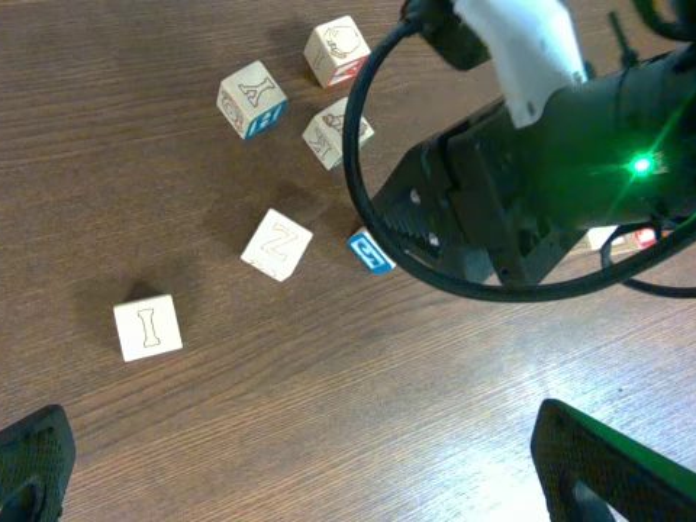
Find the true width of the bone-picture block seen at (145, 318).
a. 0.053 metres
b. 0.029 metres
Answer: b
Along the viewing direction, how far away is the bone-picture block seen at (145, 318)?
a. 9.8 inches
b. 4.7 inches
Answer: a
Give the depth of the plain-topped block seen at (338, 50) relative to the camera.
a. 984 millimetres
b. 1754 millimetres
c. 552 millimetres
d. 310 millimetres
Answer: d
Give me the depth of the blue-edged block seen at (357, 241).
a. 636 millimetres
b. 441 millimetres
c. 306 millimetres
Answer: c
